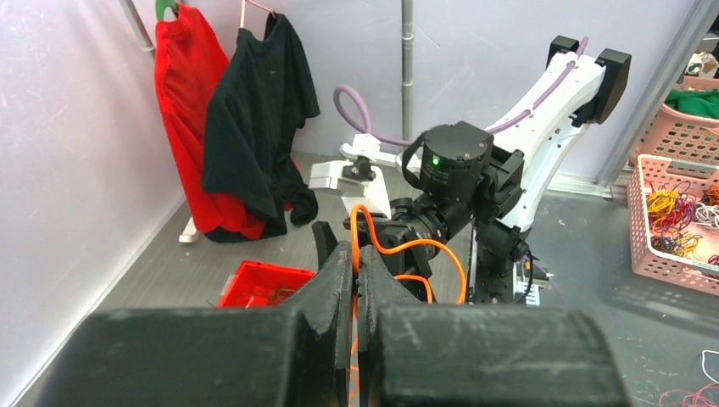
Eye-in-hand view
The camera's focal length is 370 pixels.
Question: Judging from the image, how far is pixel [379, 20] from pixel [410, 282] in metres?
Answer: 0.65

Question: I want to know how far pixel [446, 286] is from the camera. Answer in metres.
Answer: 0.72

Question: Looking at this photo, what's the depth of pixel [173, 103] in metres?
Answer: 0.55

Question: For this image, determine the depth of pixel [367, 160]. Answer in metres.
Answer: 0.31

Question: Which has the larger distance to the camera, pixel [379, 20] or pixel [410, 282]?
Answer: pixel [379, 20]

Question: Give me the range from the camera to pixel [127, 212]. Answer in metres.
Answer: 0.80

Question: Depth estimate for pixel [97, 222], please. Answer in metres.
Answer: 0.73

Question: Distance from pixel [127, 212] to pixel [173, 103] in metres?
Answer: 0.38

